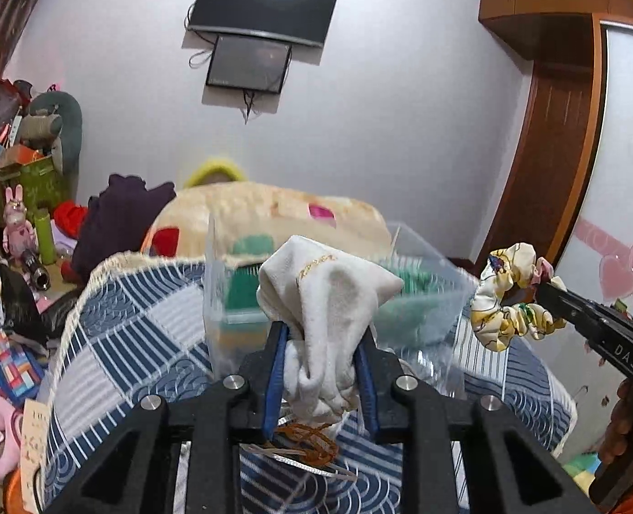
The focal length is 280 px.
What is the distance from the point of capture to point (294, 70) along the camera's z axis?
126.1 cm

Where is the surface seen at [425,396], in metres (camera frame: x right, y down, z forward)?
(0.030, 0.039, 0.066)

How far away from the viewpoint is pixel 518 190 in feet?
5.88

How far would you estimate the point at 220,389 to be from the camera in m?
0.07

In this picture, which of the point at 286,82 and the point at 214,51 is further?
the point at 286,82

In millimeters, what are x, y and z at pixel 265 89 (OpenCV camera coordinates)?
(-259, -850, 1222)

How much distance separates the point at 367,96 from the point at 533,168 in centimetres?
143.9

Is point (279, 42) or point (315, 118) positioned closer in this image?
point (279, 42)

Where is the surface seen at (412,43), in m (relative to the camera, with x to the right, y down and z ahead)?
(0.588, -1.329, 1.291)

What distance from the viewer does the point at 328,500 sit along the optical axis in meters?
0.13

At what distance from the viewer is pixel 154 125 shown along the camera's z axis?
120.4 cm

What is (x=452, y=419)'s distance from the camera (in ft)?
0.20

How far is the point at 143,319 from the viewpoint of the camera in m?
0.24

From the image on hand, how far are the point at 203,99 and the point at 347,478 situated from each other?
5.184ft

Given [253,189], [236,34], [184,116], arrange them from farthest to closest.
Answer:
[184,116] → [236,34] → [253,189]

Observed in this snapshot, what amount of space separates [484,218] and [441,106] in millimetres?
1094

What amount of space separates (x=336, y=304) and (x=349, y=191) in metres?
1.68

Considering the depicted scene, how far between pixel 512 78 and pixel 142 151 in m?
2.73

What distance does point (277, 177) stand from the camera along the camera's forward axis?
1554 mm

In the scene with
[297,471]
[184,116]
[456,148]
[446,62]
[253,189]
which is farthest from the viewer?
[456,148]

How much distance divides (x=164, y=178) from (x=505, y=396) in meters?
1.67

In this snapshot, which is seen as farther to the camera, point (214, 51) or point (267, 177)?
point (267, 177)

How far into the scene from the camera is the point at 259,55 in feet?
3.67
